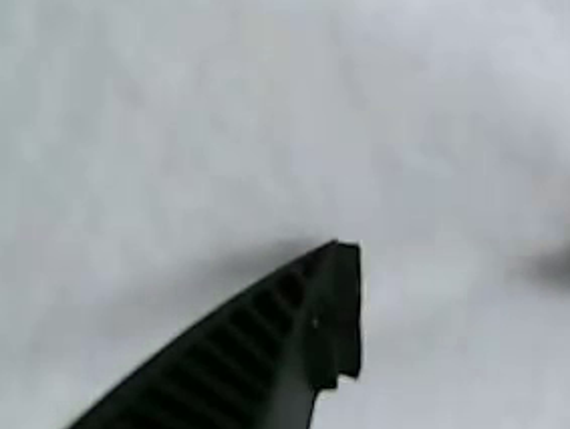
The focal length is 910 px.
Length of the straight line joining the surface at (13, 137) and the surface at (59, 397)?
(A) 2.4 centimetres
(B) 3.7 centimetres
B
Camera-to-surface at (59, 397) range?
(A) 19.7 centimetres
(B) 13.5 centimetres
B
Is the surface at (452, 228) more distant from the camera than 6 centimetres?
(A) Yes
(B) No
A
